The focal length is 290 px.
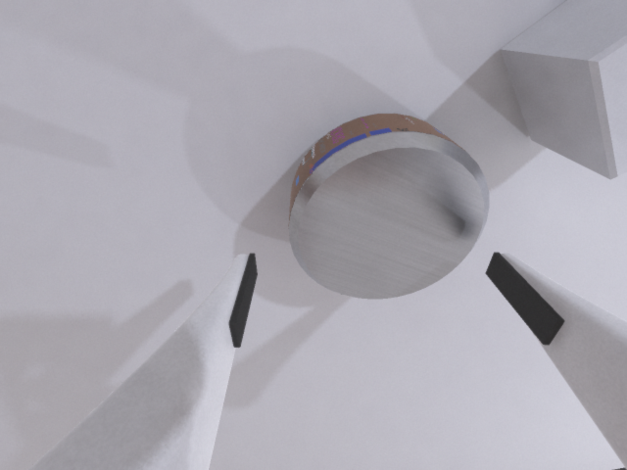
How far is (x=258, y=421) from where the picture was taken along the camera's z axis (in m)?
0.302

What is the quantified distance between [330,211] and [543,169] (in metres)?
0.115

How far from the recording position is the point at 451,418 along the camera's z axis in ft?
1.031

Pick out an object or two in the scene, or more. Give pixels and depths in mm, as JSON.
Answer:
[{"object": "can", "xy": [385, 207], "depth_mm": 114}]

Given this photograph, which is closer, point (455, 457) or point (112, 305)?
point (112, 305)

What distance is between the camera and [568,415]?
321mm

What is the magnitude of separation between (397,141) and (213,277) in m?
0.135

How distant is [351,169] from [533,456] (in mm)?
522

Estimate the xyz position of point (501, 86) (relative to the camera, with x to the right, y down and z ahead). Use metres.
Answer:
(0.079, -0.062, 0.122)

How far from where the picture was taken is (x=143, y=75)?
115 mm

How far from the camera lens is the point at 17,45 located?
0.108m

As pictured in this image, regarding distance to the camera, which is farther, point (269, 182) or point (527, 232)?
point (527, 232)

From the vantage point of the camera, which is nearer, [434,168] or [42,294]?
[434,168]

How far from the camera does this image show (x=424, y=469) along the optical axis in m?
0.411

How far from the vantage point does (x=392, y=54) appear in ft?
0.374

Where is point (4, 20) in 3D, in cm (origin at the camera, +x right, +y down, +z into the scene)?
(-11.0, -7.7, 10.4)

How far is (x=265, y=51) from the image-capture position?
0.112 m

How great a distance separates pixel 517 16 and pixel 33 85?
18.9cm
